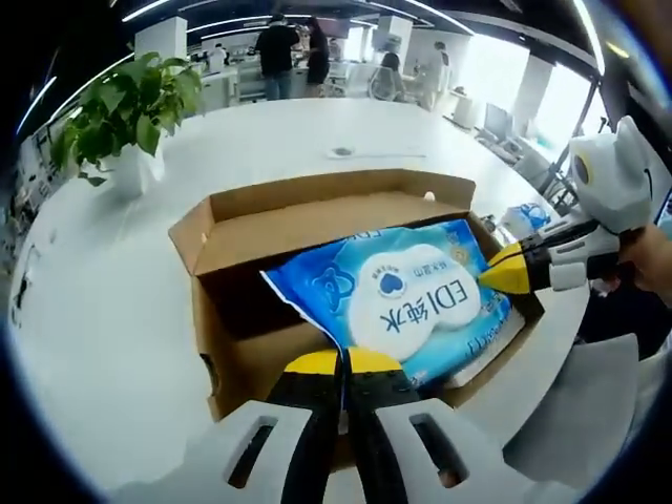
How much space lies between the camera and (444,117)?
3732 millimetres

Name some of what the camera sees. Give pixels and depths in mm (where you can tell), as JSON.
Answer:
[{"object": "white table", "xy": [105, 315]}, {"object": "open brown shoe box", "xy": [315, 215], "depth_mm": 245}, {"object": "potted plant", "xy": [131, 105]}]

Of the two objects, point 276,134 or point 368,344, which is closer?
point 368,344

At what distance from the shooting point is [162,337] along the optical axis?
0.573ft

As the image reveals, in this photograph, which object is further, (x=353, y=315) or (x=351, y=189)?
(x=351, y=189)

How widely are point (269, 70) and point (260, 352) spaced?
9.125ft

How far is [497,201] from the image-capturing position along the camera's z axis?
443 millimetres

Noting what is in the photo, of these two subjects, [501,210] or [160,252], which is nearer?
[160,252]

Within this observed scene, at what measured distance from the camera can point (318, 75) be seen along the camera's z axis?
80.13 inches

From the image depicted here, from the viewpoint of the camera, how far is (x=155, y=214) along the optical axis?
28.9 cm

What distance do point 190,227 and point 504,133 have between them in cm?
317.1

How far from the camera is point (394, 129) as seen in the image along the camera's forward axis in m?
0.627

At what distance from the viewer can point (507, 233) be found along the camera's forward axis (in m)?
0.363

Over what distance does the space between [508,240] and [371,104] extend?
0.825 metres

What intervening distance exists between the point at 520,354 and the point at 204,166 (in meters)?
0.664

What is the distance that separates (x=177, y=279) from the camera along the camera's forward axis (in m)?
0.225

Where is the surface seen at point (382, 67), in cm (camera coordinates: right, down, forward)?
(46.3, -219.2, 196.8)

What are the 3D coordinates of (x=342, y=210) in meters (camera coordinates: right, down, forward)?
(-0.002, -0.047, 0.259)
